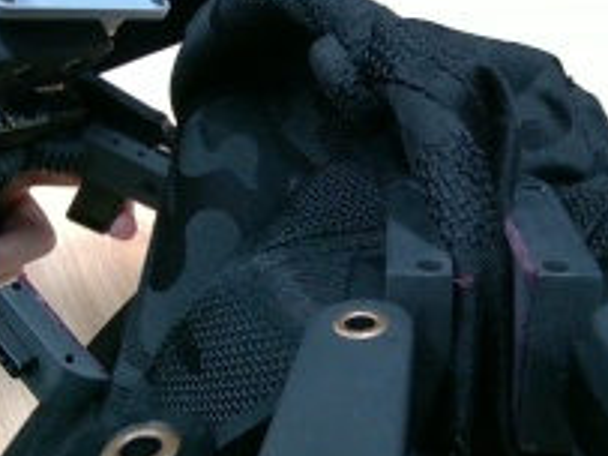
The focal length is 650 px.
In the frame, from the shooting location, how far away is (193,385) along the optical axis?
0.306ft

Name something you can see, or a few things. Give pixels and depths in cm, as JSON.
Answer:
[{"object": "crown fabric", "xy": [483, 163], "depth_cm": 9.2}]

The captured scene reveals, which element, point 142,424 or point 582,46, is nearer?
point 142,424

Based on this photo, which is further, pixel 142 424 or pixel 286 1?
pixel 286 1

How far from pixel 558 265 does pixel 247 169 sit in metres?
0.081

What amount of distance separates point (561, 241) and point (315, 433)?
43 millimetres

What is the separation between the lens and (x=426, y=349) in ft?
0.263

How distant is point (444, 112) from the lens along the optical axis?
9.5 centimetres

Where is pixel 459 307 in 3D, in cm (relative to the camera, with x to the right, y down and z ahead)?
(2.0, 1.0, 8.3)

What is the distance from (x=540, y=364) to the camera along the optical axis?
77 millimetres

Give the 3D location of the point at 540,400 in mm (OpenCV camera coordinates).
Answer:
(29, 21, 78)

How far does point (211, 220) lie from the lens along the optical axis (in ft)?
0.474

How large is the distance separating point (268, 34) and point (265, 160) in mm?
26

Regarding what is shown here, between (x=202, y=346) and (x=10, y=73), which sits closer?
(x=202, y=346)

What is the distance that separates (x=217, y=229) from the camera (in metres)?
0.142

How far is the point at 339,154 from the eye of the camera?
122 millimetres

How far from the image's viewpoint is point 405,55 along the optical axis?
0.107m
